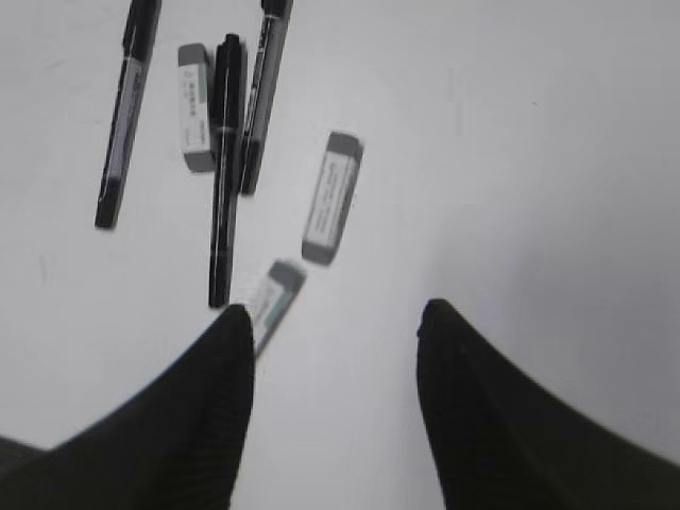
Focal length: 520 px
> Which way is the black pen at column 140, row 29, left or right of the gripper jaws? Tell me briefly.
Hmm, left.
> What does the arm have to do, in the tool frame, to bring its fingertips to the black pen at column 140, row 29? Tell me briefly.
Move 97 mm left, 58 mm up and 194 mm forward.
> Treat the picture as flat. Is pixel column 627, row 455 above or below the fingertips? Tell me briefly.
In the picture, pixel column 627, row 455 is below the fingertips.
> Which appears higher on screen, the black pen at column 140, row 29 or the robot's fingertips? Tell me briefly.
In the photo, the black pen at column 140, row 29 appears higher than the robot's fingertips.
